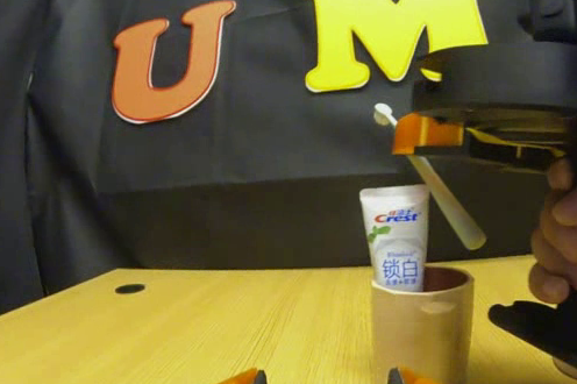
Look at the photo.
Operator: Is the toothpaste more than 0.024 m in width?
Robot: yep
Operator: depth of the toothpaste
Measure in meters.
Robot: 0.228 m
Operator: how far away is the tan cup from the camera in this shot
Measure in meters.
Robot: 0.224 m
